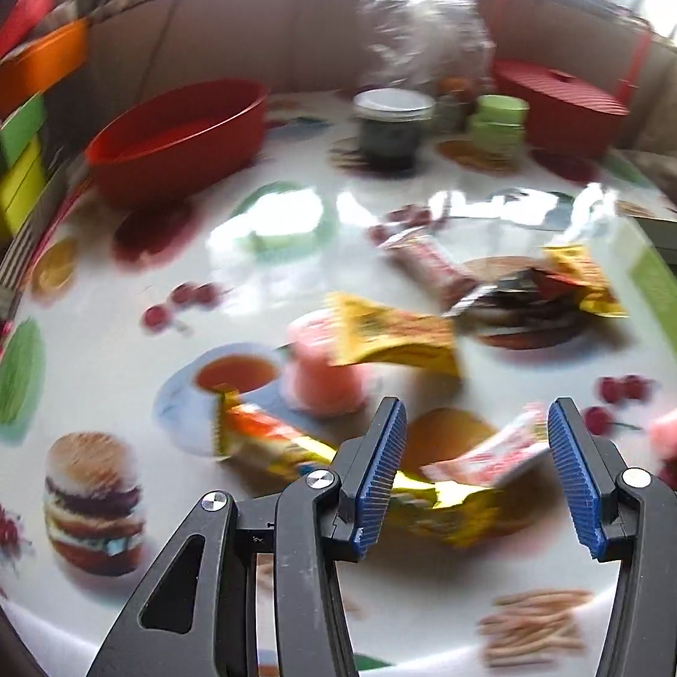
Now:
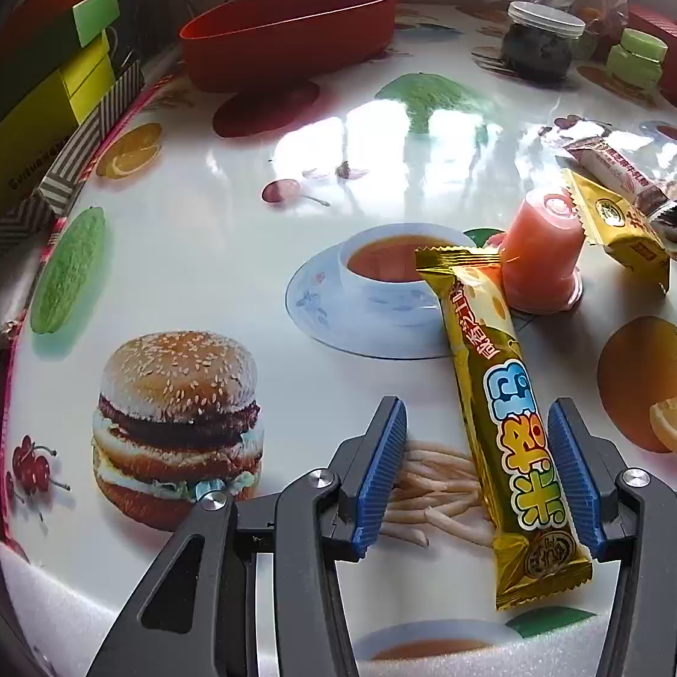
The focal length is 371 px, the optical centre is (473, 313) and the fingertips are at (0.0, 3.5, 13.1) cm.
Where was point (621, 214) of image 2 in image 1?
[384, 326]
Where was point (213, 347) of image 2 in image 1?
[112, 445]
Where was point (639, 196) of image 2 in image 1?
[445, 288]
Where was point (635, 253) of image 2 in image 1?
[410, 356]
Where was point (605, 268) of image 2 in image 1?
[394, 368]
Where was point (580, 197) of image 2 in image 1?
[339, 319]
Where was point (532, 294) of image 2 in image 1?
[318, 402]
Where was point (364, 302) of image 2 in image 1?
[204, 411]
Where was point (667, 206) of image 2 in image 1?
[482, 291]
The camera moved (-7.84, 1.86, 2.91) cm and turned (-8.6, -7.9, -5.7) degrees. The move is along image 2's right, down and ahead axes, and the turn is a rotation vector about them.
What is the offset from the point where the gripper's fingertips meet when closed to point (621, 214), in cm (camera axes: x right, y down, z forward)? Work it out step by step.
Match in image 1: (384, 326)
Lens distortion: too large to triangulate
Depth by eye ≈ 14.1 cm
Right of the camera ≈ 6.1 cm
Down from the camera ≈ -4.1 cm
Offset = (right, down, depth) - fingertips = (6.1, -4.1, 14.1) - (0.0, 3.5, 13.1) = (6.1, -7.6, 1.0) cm
If I closed now, would that point be between the fingertips? no
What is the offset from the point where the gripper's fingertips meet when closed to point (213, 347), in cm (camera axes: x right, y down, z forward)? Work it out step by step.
Match in image 1: (112, 445)
Lens distortion: too large to triangulate
Depth by eye ≈ 12.4 cm
Right of the camera ≈ -10.6 cm
Down from the camera ≈ 1.4 cm
Offset = (right, down, depth) - fingertips = (-10.6, 1.4, 12.4) - (0.0, 3.5, 13.1) = (-10.6, -2.1, -0.7) cm
If I closed now, would that point be between the fingertips? no
